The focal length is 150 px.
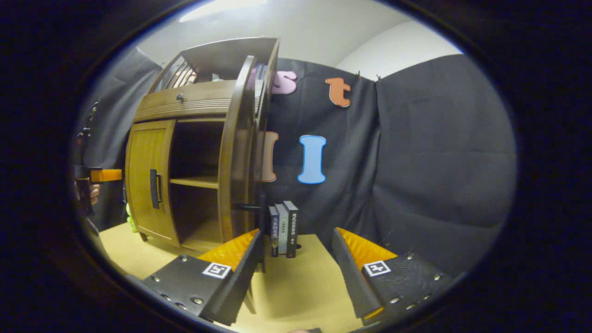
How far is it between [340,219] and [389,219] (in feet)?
1.046

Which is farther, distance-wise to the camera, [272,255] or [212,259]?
[272,255]

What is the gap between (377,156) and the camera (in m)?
0.933

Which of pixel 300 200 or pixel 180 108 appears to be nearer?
pixel 180 108

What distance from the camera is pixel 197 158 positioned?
663mm

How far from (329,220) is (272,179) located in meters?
0.459

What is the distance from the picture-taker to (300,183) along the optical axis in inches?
33.78

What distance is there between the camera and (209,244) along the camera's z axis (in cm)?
44.0

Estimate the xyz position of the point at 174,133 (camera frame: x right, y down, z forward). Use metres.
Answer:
(-0.401, -0.135, 0.347)

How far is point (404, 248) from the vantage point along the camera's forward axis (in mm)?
526

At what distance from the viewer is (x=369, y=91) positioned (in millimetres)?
979

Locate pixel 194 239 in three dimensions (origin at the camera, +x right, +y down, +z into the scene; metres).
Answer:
(-0.426, 0.325, 0.438)

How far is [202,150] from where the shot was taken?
0.672 m

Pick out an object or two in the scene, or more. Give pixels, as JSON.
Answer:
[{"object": "tan floor", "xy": [300, 296]}]

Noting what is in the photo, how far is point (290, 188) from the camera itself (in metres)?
0.847

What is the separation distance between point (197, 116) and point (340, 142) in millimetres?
821

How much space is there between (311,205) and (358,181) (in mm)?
368
